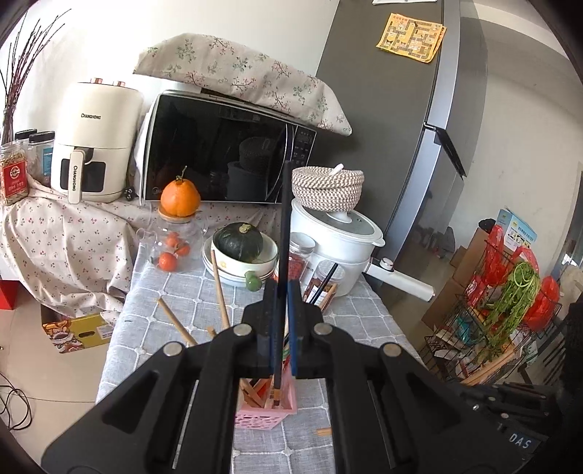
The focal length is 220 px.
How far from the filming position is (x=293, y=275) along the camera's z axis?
0.436m

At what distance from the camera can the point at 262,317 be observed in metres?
0.083

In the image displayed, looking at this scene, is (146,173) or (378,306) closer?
(146,173)

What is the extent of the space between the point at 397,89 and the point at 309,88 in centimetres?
31.4

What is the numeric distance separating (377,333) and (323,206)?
12.27 inches

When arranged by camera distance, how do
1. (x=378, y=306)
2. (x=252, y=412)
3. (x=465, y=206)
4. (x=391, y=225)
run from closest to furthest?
1. (x=252, y=412)
2. (x=378, y=306)
3. (x=391, y=225)
4. (x=465, y=206)

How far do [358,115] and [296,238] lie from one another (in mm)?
544

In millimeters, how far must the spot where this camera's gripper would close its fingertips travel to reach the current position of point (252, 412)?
161

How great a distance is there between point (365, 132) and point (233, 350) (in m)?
0.766

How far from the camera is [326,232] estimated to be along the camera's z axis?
437 millimetres

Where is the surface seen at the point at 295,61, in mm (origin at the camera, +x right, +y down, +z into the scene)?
(60, -706, 752)

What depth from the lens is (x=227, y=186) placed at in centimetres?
55.3

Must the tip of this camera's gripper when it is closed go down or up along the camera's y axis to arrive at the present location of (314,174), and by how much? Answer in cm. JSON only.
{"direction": "up", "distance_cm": 15.4}

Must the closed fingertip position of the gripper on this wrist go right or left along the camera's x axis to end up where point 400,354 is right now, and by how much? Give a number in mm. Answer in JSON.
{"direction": "right", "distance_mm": 40}

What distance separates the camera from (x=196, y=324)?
344 millimetres

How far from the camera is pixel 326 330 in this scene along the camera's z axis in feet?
0.245

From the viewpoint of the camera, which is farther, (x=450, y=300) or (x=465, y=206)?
(x=465, y=206)

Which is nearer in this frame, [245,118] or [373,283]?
[245,118]

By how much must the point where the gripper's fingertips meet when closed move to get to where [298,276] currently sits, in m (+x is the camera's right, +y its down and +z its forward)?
(0.035, 0.060, 0.315)

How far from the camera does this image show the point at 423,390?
0.043 metres

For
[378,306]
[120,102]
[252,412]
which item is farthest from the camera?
[378,306]

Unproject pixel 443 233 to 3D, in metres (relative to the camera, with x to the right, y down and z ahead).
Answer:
(0.963, 0.027, 1.083)

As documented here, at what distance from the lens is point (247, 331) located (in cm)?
7.5

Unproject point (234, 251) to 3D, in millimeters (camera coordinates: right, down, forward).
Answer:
(-96, 44, 452)

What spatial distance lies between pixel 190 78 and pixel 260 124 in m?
0.218

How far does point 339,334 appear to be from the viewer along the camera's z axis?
0.240 feet

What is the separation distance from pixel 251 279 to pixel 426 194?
528 mm
